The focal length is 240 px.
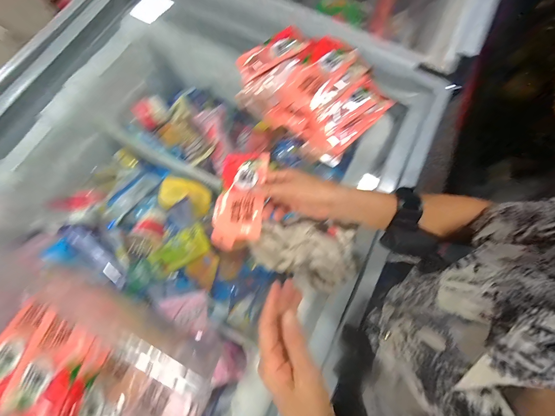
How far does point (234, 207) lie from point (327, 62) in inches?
11.39

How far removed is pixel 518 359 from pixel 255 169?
331 mm

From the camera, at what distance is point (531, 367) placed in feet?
0.488

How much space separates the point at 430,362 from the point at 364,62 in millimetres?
454

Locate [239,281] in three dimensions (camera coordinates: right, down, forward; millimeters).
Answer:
(-79, 154, 506)

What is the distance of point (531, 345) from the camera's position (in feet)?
0.498

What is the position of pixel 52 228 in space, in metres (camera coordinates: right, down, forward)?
(-0.497, 0.044, 0.531)

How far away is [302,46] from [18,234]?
26.16 inches

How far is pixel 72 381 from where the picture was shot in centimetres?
30.3

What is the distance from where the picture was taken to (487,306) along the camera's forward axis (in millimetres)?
200

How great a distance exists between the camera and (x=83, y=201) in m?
0.541

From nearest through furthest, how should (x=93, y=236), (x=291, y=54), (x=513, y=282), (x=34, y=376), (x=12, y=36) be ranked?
(x=513, y=282), (x=34, y=376), (x=291, y=54), (x=93, y=236), (x=12, y=36)

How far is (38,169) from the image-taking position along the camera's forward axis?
1.671 ft

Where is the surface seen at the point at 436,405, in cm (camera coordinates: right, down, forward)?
(12.5, 15.4, 18.8)

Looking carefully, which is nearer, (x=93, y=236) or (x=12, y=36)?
(x=93, y=236)

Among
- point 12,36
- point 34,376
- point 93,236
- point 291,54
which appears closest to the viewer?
point 34,376

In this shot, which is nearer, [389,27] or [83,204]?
[83,204]

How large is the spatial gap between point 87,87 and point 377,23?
95.2cm

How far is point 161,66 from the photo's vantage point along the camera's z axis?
65.9cm

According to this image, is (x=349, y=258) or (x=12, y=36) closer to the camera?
(x=349, y=258)

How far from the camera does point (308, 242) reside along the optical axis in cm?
34.5

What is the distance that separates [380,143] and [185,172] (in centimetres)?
44.3

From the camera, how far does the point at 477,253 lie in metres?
0.250
